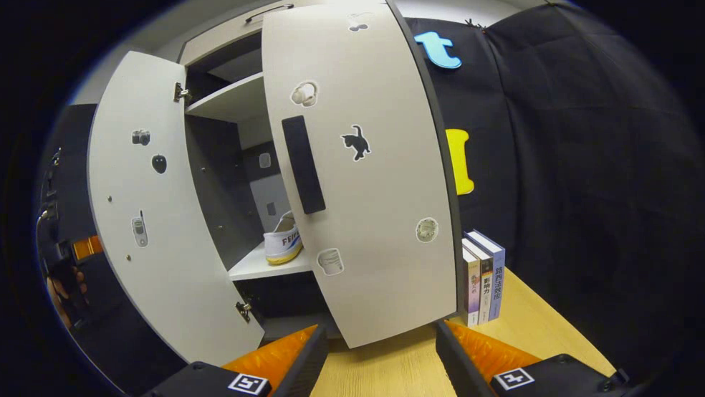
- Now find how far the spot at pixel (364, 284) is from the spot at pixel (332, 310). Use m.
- 0.081 m
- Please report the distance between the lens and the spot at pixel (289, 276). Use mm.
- 728 mm
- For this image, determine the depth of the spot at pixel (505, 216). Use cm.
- 88.8 cm
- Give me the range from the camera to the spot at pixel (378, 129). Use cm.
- 33.5 cm
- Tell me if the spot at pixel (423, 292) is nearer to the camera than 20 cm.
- No
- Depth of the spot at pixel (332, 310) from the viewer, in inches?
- 14.1 in
